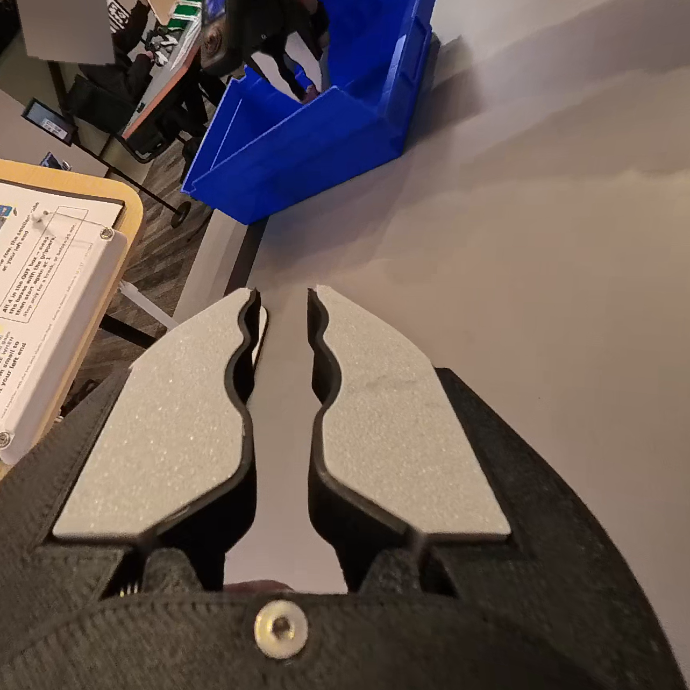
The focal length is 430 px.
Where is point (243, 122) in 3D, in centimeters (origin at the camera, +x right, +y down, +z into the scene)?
(-15.6, -33.0, 61.1)

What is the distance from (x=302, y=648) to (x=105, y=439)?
0.047 metres

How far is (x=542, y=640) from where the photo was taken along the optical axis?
57 millimetres

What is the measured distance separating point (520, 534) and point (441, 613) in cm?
2.0

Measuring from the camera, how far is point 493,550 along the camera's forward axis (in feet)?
0.216

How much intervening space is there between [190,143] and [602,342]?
2.627 meters

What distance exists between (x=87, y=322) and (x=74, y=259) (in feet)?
0.223

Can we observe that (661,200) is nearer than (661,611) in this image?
No

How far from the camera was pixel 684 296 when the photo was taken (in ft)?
0.767

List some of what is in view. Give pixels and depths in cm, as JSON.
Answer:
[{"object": "blue bin", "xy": [328, 142], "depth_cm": 41.6}, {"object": "grey table", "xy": [552, 315], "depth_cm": 27.0}]

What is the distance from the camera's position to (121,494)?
64 millimetres

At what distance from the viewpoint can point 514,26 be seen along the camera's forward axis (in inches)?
15.84

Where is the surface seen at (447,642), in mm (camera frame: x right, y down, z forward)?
(10, 33, 51)

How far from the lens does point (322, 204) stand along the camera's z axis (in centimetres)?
49.1

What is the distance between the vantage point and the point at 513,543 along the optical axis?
6.7cm

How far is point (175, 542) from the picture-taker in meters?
0.062
